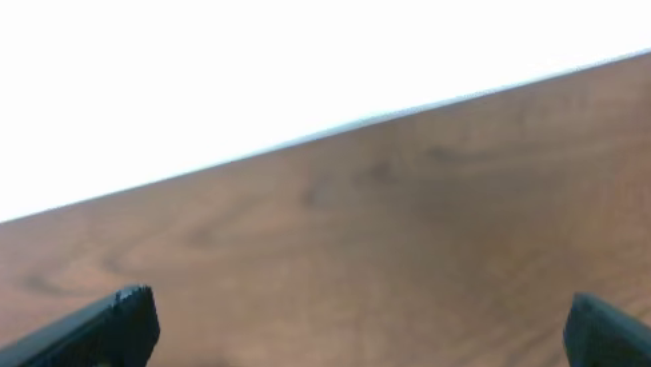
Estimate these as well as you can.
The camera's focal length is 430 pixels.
Depth to the spot at (4, 119), please.
A. 103 inches
B. 57 inches
C. 31 inches
D. 17 inches
-> D
Estimate the true distance between the spot at (371, 180) and the spot at (403, 238).
A. 7 inches
B. 3 inches
C. 9 inches
D. 5 inches
-> B
Next: the spot at (371, 180) or the spot at (380, 8), which is closer to the camera?
A. the spot at (371, 180)
B. the spot at (380, 8)
-> B
Say the depth of the spot at (403, 238).
A. 19 inches
B. 29 inches
-> A
Please give distance of the spot at (4, 119) from the spot at (311, 248).
A. 13 inches
B. 6 inches
C. 3 inches
D. 28 inches
-> A
